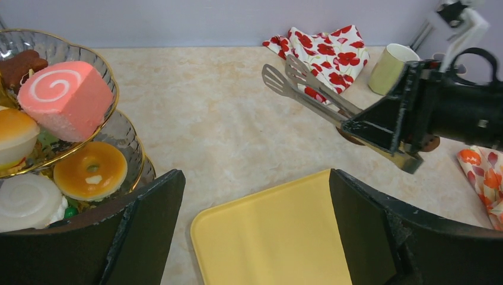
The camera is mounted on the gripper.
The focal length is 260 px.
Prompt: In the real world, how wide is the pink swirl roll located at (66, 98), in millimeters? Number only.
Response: 59

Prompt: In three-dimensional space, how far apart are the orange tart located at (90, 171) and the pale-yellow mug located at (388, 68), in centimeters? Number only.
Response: 65.3

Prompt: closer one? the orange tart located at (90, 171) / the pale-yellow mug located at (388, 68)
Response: orange tart

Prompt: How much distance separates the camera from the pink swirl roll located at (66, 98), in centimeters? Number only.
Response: 18.1

